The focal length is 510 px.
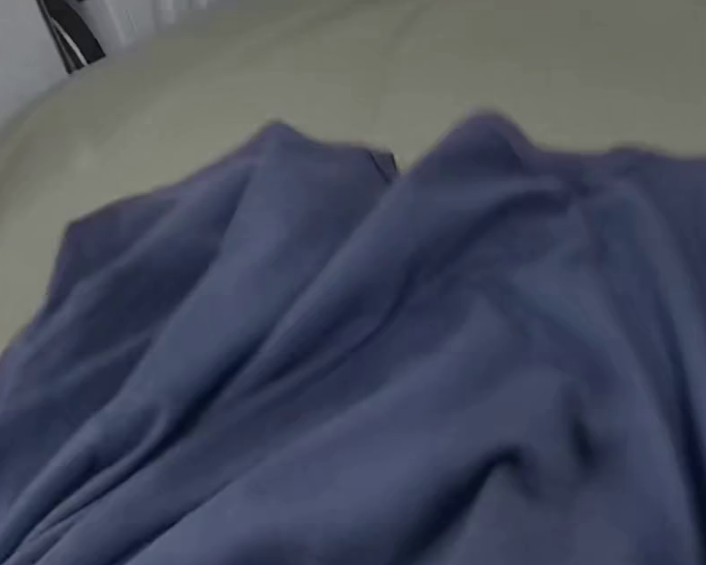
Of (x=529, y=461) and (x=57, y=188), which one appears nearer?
(x=529, y=461)

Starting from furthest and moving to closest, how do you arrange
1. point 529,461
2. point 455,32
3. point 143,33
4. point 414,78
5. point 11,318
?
point 143,33 > point 455,32 > point 414,78 > point 11,318 > point 529,461

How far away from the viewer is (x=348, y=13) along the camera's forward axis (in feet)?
1.380

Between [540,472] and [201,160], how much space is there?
0.760ft

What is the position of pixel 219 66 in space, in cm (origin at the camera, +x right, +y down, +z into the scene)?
(-11.2, -18.2, 39.9)

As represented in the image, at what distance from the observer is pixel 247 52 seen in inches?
16.06

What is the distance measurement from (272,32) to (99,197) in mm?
242

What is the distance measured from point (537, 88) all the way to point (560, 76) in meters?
0.021

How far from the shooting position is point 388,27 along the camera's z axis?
0.365 m

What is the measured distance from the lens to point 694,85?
0.223 metres

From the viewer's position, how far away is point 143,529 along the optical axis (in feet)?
0.436

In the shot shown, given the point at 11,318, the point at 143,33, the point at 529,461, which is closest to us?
the point at 529,461

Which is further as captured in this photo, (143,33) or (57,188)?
(143,33)

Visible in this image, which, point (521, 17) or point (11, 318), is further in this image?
point (521, 17)

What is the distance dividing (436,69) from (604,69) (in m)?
0.094

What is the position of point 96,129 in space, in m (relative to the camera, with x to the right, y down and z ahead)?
(-0.211, -0.135, 0.386)

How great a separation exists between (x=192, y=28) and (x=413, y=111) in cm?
46.0

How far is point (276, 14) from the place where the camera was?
1.611 feet

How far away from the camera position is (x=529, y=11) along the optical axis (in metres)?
0.343

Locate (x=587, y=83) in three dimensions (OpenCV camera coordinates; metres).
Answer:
(0.115, -0.111, 0.238)

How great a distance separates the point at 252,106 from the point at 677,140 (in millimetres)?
235

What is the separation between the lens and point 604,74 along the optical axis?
243 mm

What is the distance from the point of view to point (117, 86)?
47.0 centimetres
